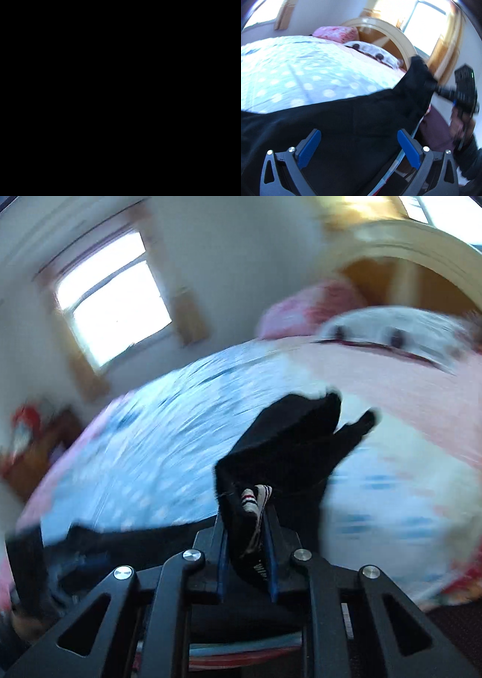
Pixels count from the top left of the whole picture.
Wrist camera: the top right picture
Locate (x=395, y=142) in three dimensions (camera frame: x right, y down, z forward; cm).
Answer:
(7.9, 8.5, 17.4)

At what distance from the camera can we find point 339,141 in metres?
0.138

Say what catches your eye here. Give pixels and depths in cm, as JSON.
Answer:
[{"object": "dotted bedspread", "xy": [293, 72], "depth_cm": 22.2}, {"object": "black pants", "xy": [346, 120], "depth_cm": 17.1}]

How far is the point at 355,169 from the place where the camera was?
114 mm

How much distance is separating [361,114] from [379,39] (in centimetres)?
119.7

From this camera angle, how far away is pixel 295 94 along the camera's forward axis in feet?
0.561

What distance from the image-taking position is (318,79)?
9.43 inches

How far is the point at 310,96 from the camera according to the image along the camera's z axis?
18.3 centimetres

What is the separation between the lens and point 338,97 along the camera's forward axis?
0.710ft

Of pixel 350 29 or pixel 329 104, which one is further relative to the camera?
pixel 350 29

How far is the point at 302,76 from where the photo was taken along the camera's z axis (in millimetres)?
223

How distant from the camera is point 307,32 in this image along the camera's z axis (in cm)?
138.1

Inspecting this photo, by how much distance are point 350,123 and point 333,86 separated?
120 millimetres

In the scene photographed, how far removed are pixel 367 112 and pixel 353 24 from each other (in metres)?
1.580

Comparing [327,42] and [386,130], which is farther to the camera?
[327,42]

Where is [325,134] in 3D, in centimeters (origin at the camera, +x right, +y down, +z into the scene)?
(-5.3, 5.1, 13.5)

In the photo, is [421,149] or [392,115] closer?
[421,149]

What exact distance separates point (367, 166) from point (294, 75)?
28.5cm
